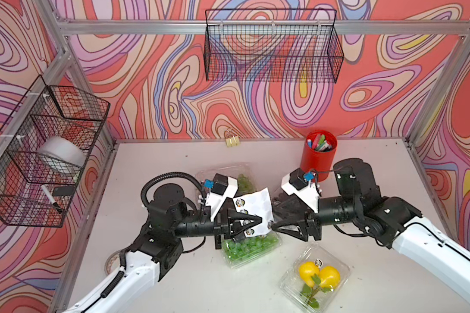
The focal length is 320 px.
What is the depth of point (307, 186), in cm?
61.0
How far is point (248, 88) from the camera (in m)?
1.101
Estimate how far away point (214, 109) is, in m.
1.158
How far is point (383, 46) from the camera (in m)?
0.983
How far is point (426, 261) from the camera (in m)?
0.505
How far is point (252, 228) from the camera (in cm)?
68.3
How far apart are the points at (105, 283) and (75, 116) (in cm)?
70.6
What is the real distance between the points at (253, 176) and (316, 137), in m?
0.251
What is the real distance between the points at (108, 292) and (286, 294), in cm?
52.8
